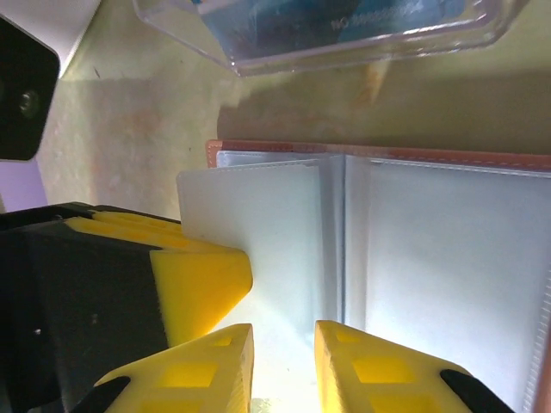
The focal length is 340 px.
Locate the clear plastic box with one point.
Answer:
(257, 60)

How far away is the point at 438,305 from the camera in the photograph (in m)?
0.100

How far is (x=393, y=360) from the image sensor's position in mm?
70

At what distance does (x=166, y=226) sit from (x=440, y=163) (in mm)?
105

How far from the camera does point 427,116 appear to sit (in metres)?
0.101

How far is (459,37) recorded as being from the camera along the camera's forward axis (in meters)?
0.090

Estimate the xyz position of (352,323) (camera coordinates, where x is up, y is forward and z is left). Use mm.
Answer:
(-45, 127, -28)

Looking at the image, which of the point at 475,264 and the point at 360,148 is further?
the point at 360,148

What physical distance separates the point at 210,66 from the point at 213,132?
0.105 ft

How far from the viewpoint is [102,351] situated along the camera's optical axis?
0.320 ft

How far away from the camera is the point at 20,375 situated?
97 mm

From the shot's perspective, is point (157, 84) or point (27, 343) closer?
point (27, 343)

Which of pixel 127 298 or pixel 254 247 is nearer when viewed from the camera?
pixel 127 298

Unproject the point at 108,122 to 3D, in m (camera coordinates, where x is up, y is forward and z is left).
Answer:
(0.069, 0.271, 0.138)

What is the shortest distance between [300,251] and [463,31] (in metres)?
0.081

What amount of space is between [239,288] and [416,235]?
6.1 centimetres

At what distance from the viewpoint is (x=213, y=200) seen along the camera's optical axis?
0.122m

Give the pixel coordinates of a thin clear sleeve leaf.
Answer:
(250, 224)

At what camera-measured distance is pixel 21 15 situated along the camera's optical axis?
0.717 feet
